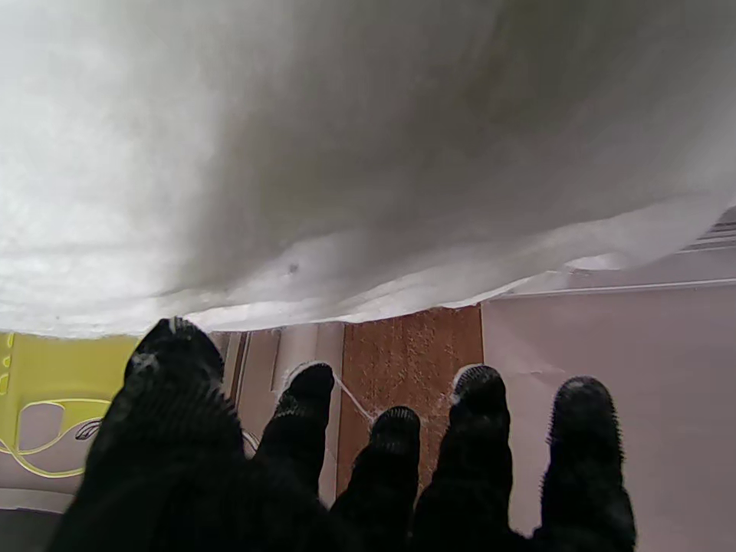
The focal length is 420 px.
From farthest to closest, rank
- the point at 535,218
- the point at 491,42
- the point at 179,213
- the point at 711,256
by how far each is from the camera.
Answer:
1. the point at 711,256
2. the point at 535,218
3. the point at 179,213
4. the point at 491,42

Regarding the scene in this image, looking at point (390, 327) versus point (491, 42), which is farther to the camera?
point (390, 327)

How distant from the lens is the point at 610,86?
2.69 inches

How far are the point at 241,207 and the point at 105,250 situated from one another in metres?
0.03

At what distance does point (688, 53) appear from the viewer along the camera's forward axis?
6.5cm

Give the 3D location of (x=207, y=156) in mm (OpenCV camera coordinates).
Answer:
(-26, -19, 67)

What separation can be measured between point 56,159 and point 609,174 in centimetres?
10.2

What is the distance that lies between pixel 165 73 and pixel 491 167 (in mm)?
56

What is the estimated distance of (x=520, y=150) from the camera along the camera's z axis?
0.257 ft

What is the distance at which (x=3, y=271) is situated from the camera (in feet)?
0.29

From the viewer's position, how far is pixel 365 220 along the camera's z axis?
3.35 inches

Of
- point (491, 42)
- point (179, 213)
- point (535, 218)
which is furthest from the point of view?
point (535, 218)

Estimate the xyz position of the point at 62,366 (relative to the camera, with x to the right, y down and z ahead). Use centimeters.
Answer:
(-22.1, 6.5, 29.4)

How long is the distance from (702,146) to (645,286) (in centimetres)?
36.5

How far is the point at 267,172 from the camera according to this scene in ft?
0.24

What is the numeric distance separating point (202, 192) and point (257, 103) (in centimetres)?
2.2

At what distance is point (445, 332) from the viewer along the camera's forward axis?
0.44 meters

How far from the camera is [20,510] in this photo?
0.64 m

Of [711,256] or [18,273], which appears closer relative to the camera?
[18,273]

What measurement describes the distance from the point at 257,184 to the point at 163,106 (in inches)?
0.78

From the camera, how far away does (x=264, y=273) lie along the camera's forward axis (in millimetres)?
94

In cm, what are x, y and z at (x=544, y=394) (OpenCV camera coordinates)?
(16.4, 11.0, 38.9)

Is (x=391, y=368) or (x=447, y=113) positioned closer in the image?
(x=447, y=113)
